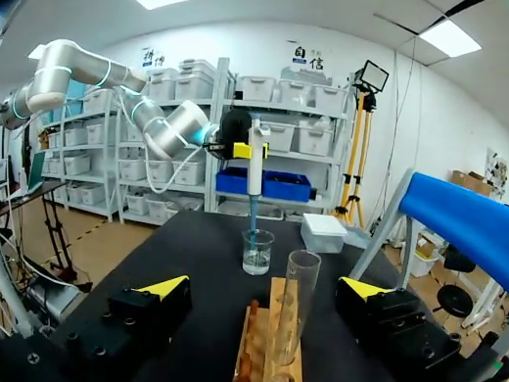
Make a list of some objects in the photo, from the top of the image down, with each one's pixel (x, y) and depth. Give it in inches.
1. white storage bin: [195, 66], 59.8 in
2. white plastic box: [254, 88], 62.2 in
3. white storage bin: [293, 93], 63.3 in
4. white plastic box: [328, 99], 62.4 in
5. white storage bin: [281, 136], 64.4 in
6. white storage bin: [313, 141], 65.1 in
7. white storage bin: [129, 169], 72.6 in
8. white storage bin: [161, 171], 73.9 in
9. white storage bin: [193, 173], 74.2 in
10. blue plastic bin: [231, 179], 70.2 in
11. blue plastic bin: [295, 187], 69.8 in
12. white storage bin: [91, 194], 80.9 in
13. white storage bin: [320, 233], 20.4 in
14. glass beaker: [257, 244], 15.5 in
15. glass beaker: [303, 256], 5.2 in
16. white storage bin: [421, 266], 61.9 in

